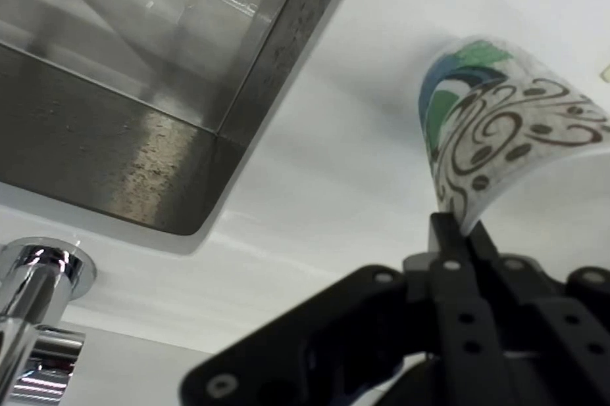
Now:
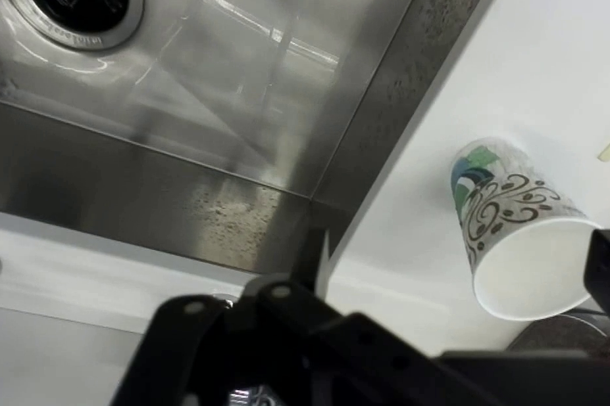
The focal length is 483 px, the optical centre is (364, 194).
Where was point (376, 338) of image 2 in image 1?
on the gripper
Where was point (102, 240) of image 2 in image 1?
out of view
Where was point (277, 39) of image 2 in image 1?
out of view
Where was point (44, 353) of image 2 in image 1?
out of view
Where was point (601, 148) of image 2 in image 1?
[608, 60]
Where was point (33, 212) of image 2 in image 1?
out of view
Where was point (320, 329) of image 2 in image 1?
on the gripper
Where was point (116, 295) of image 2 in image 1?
out of view
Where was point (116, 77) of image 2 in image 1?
out of view
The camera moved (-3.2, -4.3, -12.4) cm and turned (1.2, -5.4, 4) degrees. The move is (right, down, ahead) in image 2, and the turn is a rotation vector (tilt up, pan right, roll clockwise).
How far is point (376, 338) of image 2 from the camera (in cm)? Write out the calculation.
In image 1: it moves with the camera, so can't triangulate
Depth by eye ≈ 9.1 cm
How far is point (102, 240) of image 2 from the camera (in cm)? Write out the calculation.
In image 1: out of view, so can't triangulate
Depth by eye ≈ 40.5 cm
